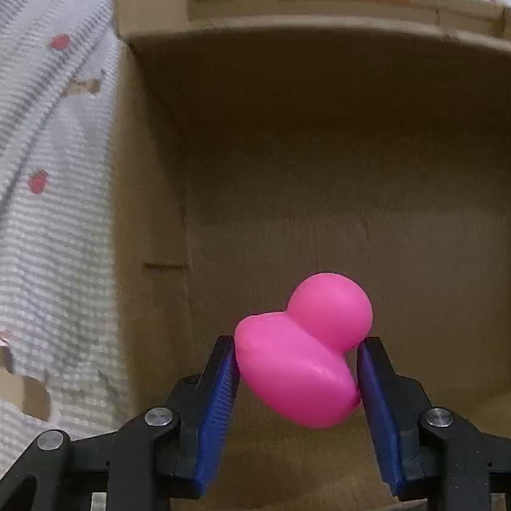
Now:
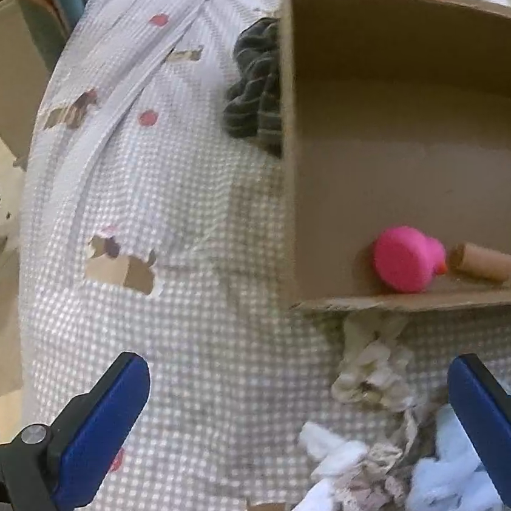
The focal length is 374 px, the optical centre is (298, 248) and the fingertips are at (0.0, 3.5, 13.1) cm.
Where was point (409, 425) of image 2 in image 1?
out of view
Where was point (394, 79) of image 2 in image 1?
[323, 126]
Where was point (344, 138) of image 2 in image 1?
[252, 220]
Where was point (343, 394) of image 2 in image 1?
out of view
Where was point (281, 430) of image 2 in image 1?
out of view
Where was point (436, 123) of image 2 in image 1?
[381, 185]
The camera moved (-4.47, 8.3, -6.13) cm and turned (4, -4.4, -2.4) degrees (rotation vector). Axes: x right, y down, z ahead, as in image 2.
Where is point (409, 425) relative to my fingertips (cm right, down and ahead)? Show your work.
Same point in image 1: out of view, so can't triangulate
Estimated depth: about 19.5 cm
Right of the camera: about 6.5 cm
Down from the camera: about 10.4 cm
From the fingertips = (right, down, depth) - fingertips = (6.5, 10.4, 19.5) - (0.0, 3.5, 13.1) = (6.5, 6.9, 6.4) cm
Between the fingers? no
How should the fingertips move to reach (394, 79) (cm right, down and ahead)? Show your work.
Same point in image 1: (323, 126)
Lens distortion: too large to triangulate
Estimated depth: about 28.1 cm
Right of the camera: about 8.0 cm
Down from the camera: about -14.0 cm
From the fingertips = (right, down, depth) - fingertips = (8.0, -14.0, 28.1) - (0.0, 3.5, 13.1) = (8.0, -17.5, 15.0) cm
Between the fingers? no
